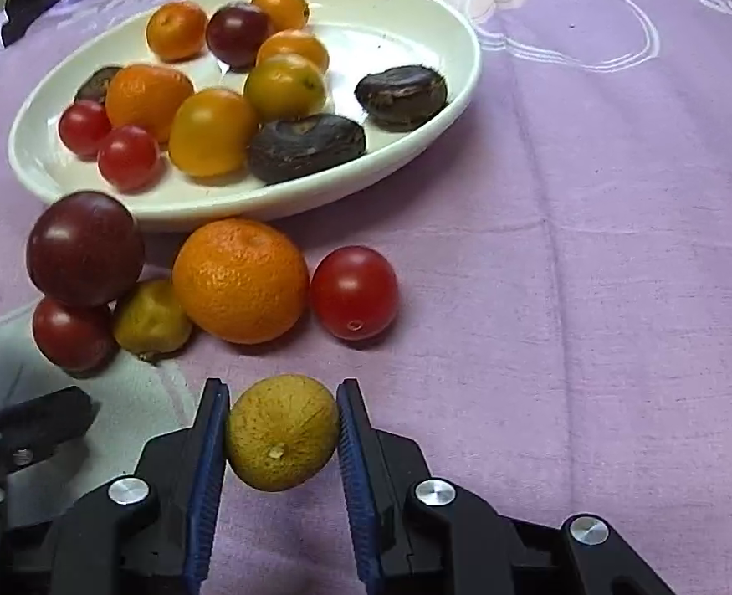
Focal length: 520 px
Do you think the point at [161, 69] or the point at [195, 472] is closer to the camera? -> point at [195, 472]
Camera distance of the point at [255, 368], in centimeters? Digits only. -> 16.7
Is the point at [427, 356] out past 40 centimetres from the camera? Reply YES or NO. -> NO.
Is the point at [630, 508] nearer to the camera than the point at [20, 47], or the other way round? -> point at [630, 508]
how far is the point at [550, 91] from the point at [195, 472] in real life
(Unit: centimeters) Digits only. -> 25.0
